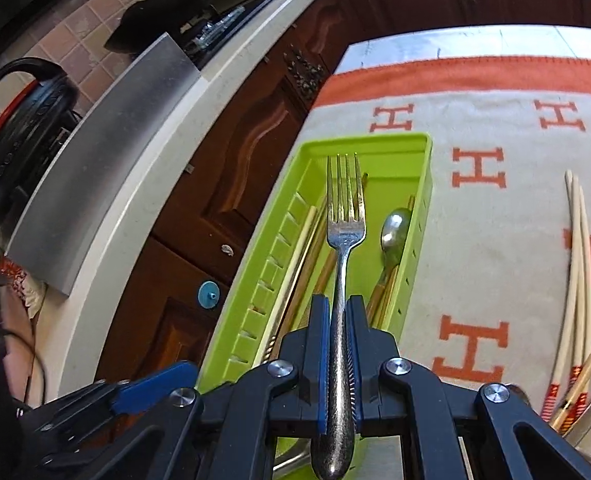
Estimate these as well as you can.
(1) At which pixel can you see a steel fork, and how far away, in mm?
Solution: 346,232, 165 millimetres
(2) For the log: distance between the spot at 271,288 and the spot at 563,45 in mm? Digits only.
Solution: 454
